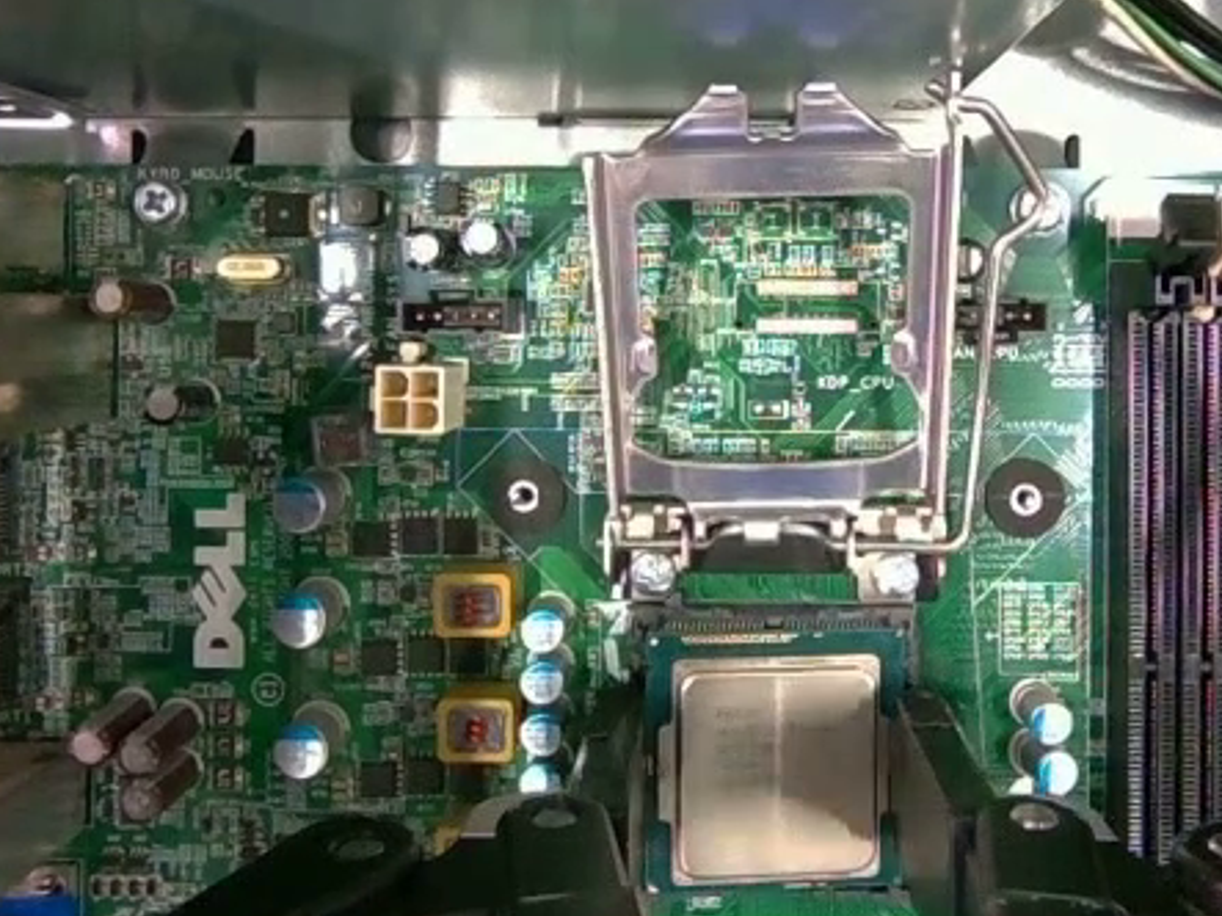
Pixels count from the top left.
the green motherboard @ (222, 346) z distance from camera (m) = 0.166
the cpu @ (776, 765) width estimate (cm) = 2.8
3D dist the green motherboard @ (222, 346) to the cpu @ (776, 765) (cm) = 10.3
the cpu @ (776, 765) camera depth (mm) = 155
